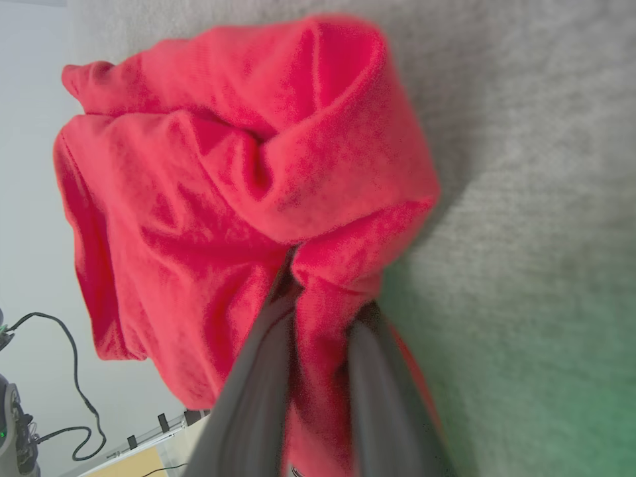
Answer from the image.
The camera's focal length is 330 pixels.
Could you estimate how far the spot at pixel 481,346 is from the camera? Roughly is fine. Approximately 0.08 metres.
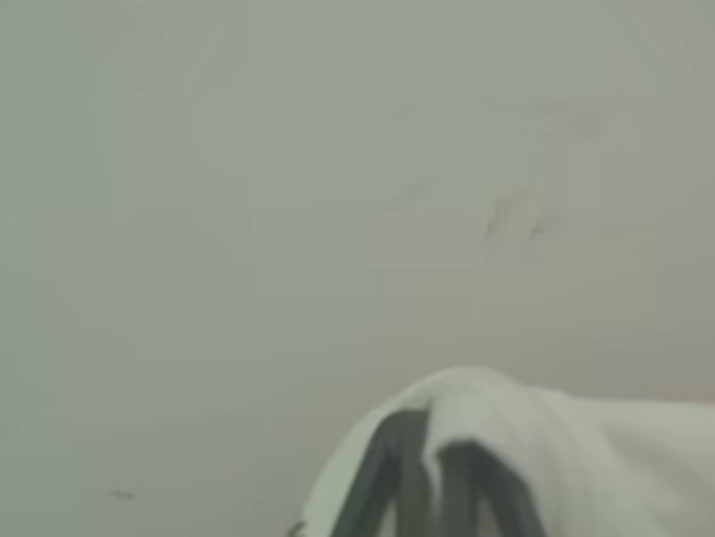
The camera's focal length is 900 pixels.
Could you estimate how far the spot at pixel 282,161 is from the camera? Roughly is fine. Approximately 0.27 metres.
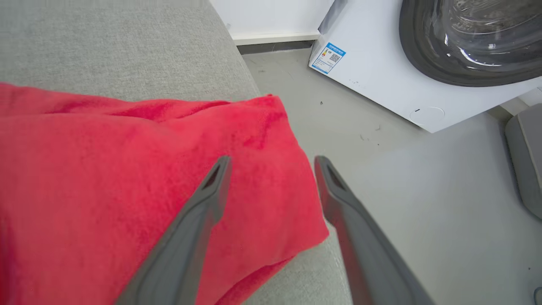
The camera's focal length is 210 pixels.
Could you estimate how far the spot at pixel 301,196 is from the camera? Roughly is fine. Approximately 0.15 metres.
